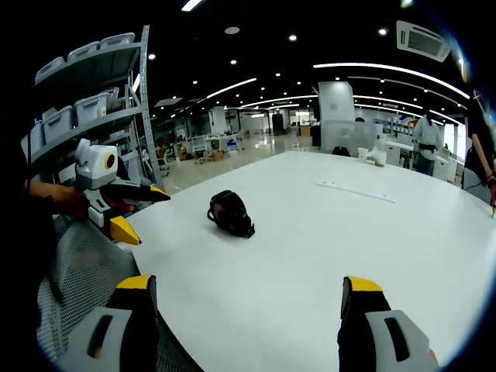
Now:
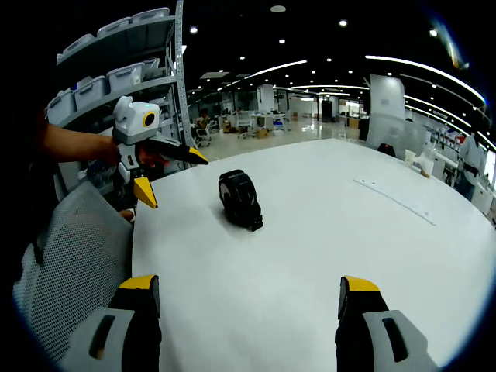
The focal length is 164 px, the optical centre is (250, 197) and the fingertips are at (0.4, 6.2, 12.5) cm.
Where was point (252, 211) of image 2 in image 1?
[244, 222]
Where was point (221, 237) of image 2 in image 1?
[220, 249]
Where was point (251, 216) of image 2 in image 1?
[244, 226]
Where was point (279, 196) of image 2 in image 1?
[259, 208]
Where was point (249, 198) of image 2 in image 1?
[241, 211]
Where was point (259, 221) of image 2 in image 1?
[252, 229]
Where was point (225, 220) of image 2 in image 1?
[220, 234]
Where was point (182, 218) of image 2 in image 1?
[180, 239]
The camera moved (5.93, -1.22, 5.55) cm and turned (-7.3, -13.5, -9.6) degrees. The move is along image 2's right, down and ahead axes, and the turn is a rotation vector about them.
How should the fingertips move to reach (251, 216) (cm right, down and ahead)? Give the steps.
Match in image 1: (244, 226)
Lens distortion: small
Corrected for the turn = (244, 226) rotated by (7.3, 13.5, 9.6) degrees = (280, 207)
Shift in x = 280 - 251 = 29 px
Pixels from centre = 280 - 250 = 30 px
Depth = (focal length * move right - pixels from centre * move ahead) / shift = (164 * 5.93 - 30 * 5.55) / 29 = (972.52 - 166.5) / 29 = 806.02 / 29 = 27.8 cm
Right of the camera = (x - centre x) * depth / focal length = (251 - 250) * 27.8 / 164 = 0.2 cm
Down from the camera = (y - centre y) * depth / focal length = (216 - 197) * 27.8 / 164 = 3.2 cm
Offset = (right, down, depth) - fingertips = (0.2, 3.2, 27.8) - (0.4, 6.2, 12.5) = (-0.2, -3.0, 15.3) cm
Between the fingers? no
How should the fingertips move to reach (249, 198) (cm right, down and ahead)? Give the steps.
Match in image 1: (241, 211)
Lens distortion: small
Corrected for the turn = (241, 211) rotated by (7.3, 13.5, 9.6) degrees = (279, 192)
Shift in x = 279 - 249 = 30 px
Pixels from centre = 279 - 250 = 29 px
Depth = (focal length * move right - pixels from centre * move ahead) / shift = (164 * 5.93 - 29 * 5.55) / 30 = (972.52 - 160.95) / 30 = 811.57 / 30 = 27.1 cm
Right of the camera = (x - centre x) * depth / focal length = (249 - 250) * 27.1 / 164 = -0.2 cm
Down from the camera = (y - centre y) * depth / focal length = (198 - 197) * 27.1 / 164 = 0.2 cm
Offset = (right, down, depth) - fingertips = (-0.2, 0.2, 27.1) - (0.4, 6.2, 12.5) = (-0.6, -6.0, 14.6) cm
Between the fingers? no
